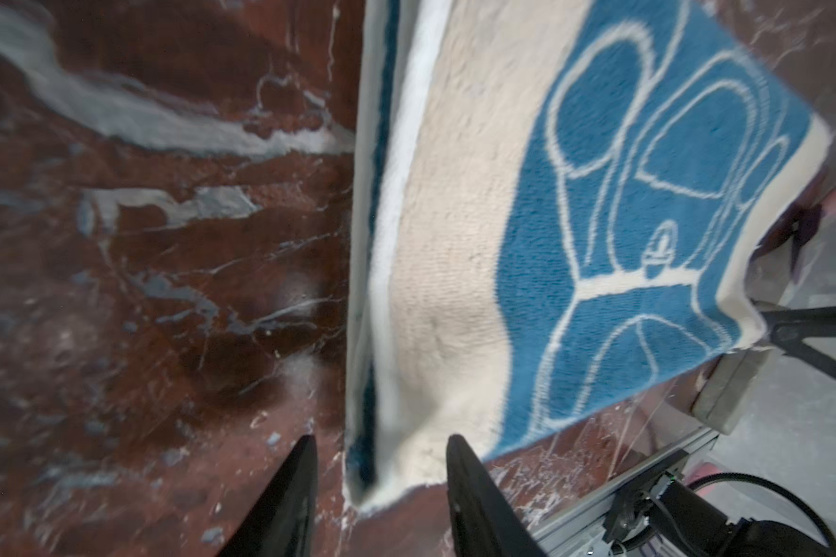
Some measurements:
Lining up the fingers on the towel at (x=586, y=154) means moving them 0.074 metres to the right and 0.073 metres up.
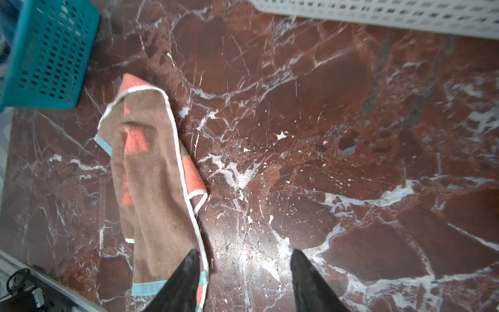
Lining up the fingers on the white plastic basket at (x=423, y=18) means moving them 0.166 metres to the right and 0.121 metres up.
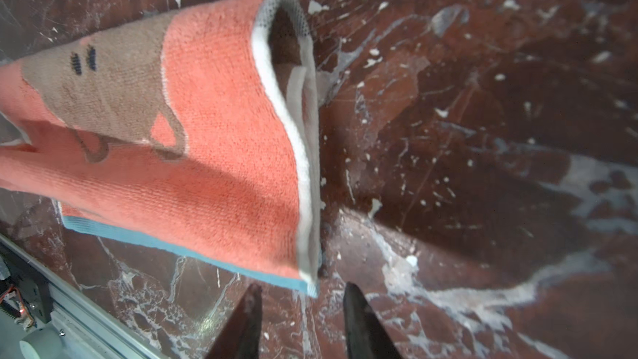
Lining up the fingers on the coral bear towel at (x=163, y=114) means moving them 0.068 metres to the left and 0.047 metres up.
